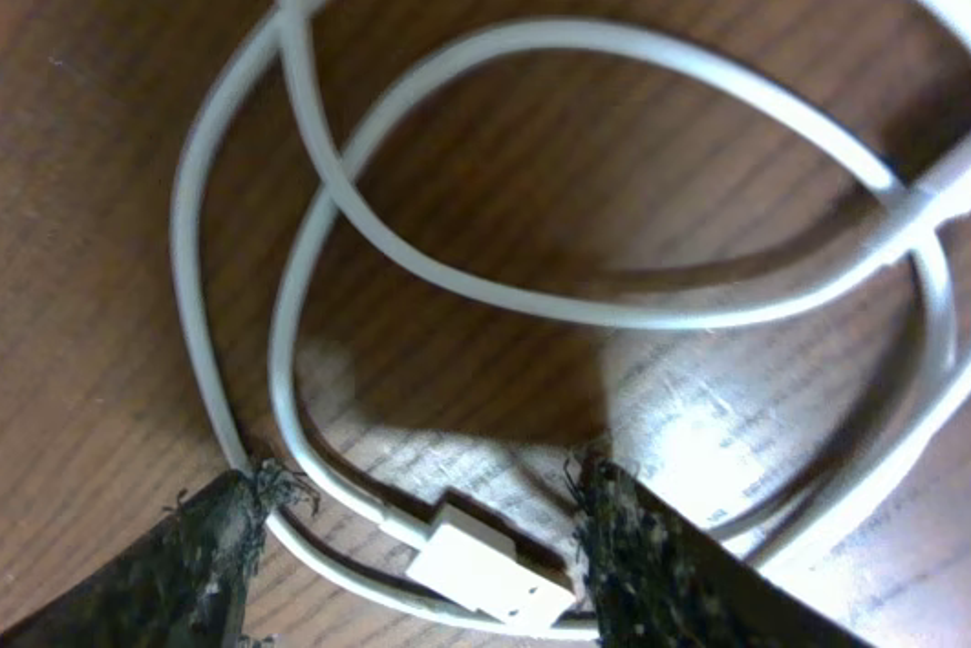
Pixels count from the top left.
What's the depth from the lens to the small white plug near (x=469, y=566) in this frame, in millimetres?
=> Roughly 101 mm.
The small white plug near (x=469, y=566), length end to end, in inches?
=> 1.0 in.
